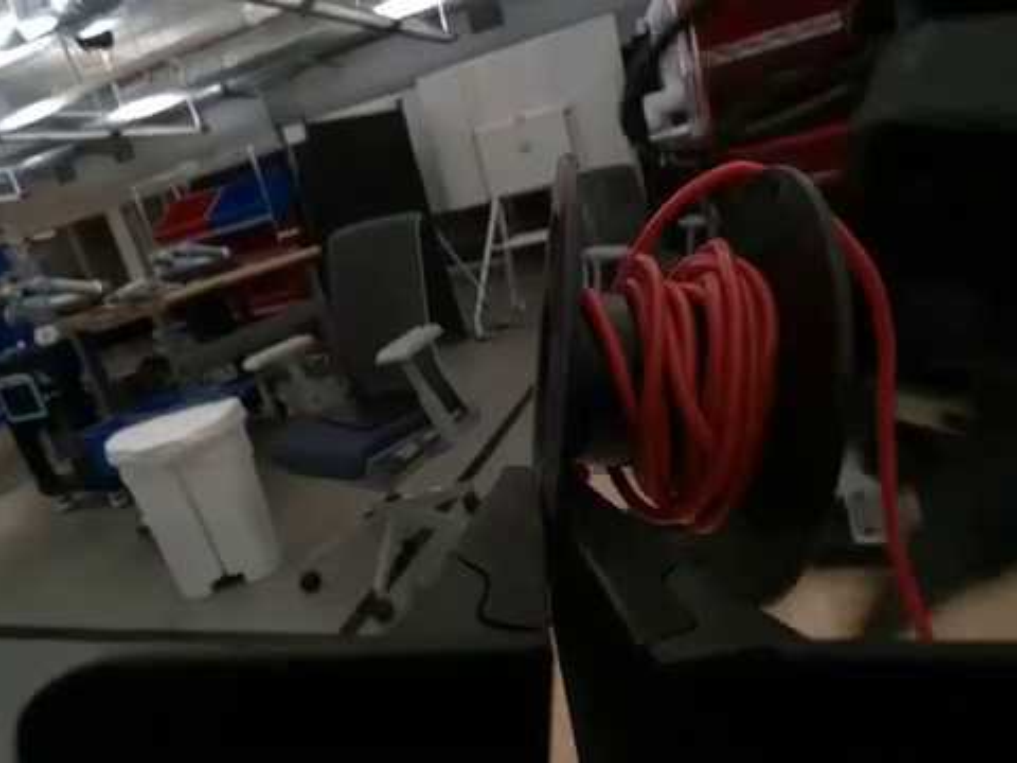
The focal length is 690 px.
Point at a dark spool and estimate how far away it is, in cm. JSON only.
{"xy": [704, 403], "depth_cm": 11.3}
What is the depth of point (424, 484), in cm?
278.6
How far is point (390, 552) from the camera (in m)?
2.139
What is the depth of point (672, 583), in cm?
6.9
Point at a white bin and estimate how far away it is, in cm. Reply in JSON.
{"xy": [200, 492], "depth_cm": 227.2}
